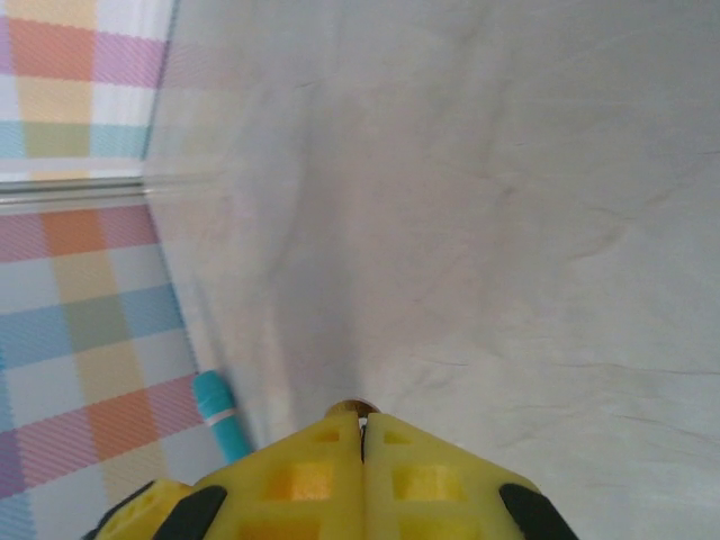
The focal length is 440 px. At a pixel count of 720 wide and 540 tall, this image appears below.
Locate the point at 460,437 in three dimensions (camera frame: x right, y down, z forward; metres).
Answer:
(0.067, 0.105, 0.279)

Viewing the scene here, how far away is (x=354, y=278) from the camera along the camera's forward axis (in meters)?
0.337

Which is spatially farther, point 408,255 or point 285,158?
point 285,158

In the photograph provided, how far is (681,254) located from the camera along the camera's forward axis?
16.9cm

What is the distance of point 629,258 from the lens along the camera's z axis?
0.183 metres

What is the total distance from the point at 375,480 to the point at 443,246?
0.683ft

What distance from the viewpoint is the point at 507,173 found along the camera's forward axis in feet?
0.724

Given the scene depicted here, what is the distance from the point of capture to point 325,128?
33.4 cm

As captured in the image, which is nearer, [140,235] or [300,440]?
[300,440]

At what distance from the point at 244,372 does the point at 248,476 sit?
0.513m

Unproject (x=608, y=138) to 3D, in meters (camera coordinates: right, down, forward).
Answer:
(0.105, -0.055, 0.181)

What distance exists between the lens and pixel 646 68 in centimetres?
16.7

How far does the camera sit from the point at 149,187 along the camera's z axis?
2.516ft

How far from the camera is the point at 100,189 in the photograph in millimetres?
813

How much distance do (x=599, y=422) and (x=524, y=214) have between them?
10.4 cm

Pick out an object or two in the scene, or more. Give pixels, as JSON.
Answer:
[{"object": "small key", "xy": [353, 406]}]

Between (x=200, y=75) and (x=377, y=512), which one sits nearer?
(x=377, y=512)

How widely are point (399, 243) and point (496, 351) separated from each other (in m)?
0.092
